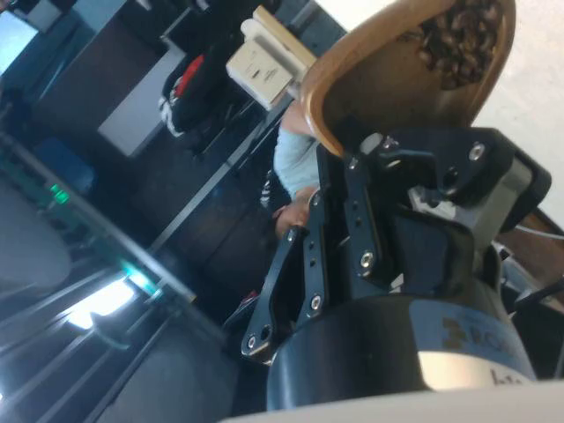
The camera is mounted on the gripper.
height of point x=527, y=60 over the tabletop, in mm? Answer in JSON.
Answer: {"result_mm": 0}
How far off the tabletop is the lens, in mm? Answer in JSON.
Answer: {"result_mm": 241}
